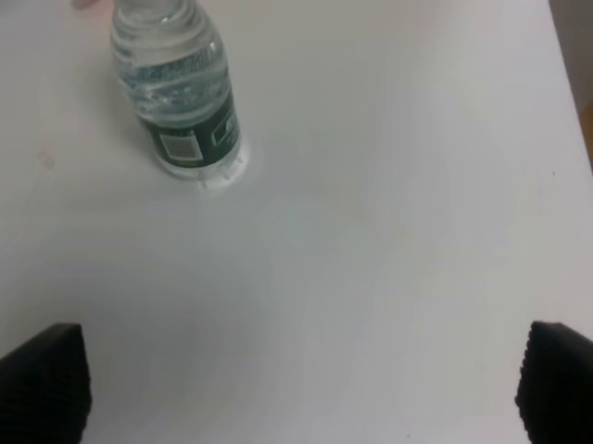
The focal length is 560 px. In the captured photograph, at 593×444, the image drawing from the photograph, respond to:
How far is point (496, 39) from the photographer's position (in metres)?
0.435

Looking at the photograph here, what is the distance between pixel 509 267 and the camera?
370 mm

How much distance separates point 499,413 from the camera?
1.105 ft

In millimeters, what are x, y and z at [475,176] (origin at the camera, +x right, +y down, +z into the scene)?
(127, -35, 394)

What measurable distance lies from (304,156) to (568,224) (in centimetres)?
18.5

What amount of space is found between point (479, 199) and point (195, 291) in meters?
0.203

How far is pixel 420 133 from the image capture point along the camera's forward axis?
0.406 meters

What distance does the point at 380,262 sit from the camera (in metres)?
0.371

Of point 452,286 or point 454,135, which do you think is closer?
point 452,286

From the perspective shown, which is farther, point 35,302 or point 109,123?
point 109,123

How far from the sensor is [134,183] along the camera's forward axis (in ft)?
1.281

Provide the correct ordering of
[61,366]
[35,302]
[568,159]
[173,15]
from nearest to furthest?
[61,366]
[173,15]
[35,302]
[568,159]

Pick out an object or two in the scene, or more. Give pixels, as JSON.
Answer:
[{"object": "water bottle", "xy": [176, 88]}]

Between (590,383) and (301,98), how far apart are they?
0.345m

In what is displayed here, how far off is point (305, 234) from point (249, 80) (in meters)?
0.130

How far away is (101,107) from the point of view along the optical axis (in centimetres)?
41.1

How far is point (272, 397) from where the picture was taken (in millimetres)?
340

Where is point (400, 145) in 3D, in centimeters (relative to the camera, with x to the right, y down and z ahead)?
(7.6, -5.7, 40.2)
